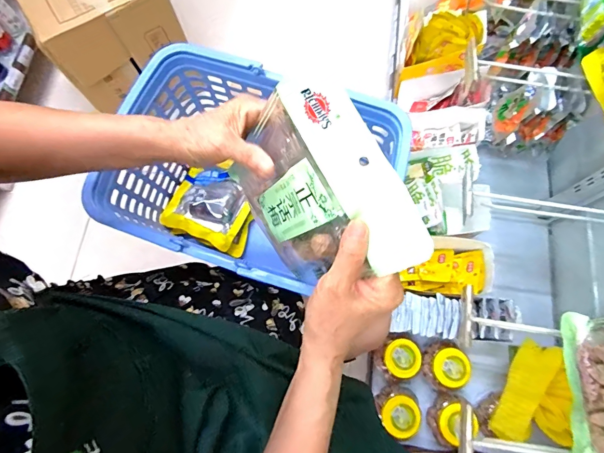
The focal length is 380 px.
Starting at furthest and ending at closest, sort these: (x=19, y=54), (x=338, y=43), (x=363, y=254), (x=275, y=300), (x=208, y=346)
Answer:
(x=338, y=43) → (x=19, y=54) → (x=275, y=300) → (x=208, y=346) → (x=363, y=254)

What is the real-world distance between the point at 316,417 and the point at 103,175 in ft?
1.327

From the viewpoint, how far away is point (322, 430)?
12.09 inches

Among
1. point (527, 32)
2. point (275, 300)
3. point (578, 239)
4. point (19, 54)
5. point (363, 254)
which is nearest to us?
point (363, 254)

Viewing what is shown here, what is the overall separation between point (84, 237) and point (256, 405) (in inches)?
37.21

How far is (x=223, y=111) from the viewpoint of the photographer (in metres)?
0.349

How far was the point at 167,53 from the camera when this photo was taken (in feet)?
1.780

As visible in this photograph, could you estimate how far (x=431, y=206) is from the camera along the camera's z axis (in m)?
0.822

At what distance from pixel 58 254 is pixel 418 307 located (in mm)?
1072

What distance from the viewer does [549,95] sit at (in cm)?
61.4

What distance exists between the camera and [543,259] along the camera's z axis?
935mm

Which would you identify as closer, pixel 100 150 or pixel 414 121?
pixel 100 150

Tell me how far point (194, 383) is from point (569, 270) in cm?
87.7

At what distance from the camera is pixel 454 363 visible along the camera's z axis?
2.550ft

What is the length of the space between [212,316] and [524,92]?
653 mm

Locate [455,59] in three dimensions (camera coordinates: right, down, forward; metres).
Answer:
(0.366, -0.397, 0.870)

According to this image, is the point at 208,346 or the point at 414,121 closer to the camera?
the point at 208,346

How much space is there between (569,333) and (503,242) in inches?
23.41

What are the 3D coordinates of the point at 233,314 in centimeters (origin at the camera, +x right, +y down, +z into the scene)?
(-8.9, 11.6, 50.3)

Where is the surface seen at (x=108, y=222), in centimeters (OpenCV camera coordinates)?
(-24.8, -0.6, 49.5)

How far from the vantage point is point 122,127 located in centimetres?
35.1

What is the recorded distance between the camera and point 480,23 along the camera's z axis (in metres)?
0.842

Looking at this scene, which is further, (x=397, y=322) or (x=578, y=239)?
(x=578, y=239)
